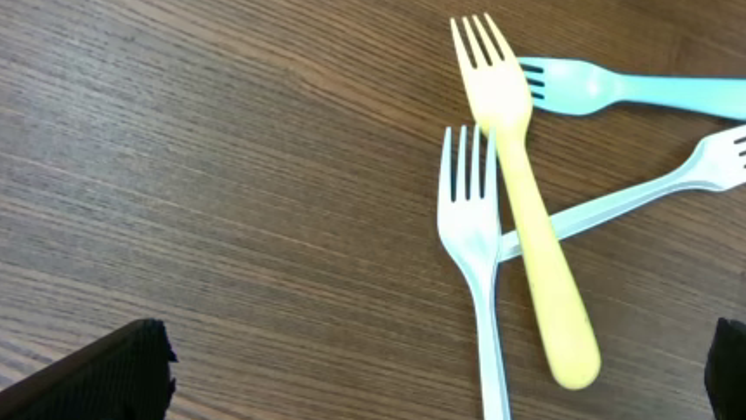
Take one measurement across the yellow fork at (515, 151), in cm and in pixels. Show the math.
True size ≈ 16.1 cm
Edge pixels: (474, 16), (587, 385)
Size in the image = √((587 - 474)² + (385 - 16)²) = 386 px
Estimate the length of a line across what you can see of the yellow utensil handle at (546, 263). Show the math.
True size ≈ 10.5 cm
Edge pixels: (511, 139), (582, 388)
Size in the image = √((582 - 511)² + (388 - 139)²) = 259 px
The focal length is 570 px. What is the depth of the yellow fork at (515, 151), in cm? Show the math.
Distance from the camera = focal length × true size / size in the image = 570 × 16.1 / 386 = 23.8 cm
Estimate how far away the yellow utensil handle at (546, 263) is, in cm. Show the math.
Distance from the camera = focal length × true size / size in the image = 570 × 10.5 / 259 = 23.1 cm
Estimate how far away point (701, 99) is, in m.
0.265
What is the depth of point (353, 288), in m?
0.222
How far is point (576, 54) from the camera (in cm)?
26.3
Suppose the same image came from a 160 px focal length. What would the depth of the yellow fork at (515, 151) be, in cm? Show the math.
Distance from the camera = focal length × true size / size in the image = 160 × 16.1 / 386 = 6.7 cm
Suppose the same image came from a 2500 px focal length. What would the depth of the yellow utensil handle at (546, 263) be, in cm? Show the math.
Distance from the camera = focal length × true size / size in the image = 2500 × 10.5 / 259 = 101.4 cm
